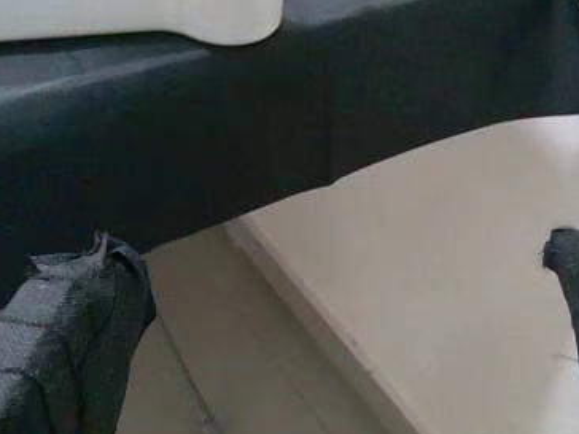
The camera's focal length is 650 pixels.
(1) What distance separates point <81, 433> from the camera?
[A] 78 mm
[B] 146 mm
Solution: [A]
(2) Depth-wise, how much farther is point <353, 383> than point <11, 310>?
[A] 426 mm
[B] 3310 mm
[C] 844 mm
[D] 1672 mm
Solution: [C]
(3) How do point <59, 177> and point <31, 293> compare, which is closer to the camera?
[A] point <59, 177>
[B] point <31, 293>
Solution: [B]
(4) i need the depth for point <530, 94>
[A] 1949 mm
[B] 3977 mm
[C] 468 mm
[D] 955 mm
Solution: [C]
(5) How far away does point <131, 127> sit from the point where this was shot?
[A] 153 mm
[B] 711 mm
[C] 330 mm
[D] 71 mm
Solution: [C]
